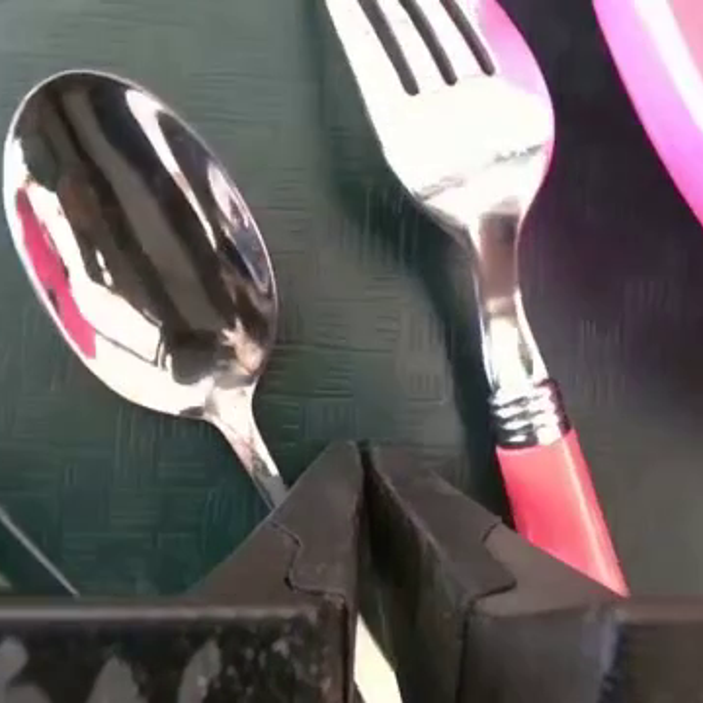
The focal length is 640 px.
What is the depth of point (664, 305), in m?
0.112
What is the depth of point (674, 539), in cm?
11.4
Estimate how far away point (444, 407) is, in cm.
10.7
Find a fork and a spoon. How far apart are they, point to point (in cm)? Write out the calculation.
Fork: at (475, 176), depth ≈ 9.9 cm
Spoon: at (143, 215), depth ≈ 9.7 cm
Difference in the image plane ≈ 5.2 cm
Depth difference = 9.9 - 9.7 = 0.2 cm
Straight-line distance = √(difference in the image plane² + depth difference²) = √(5.2² + 0.2²) = 5.2 cm
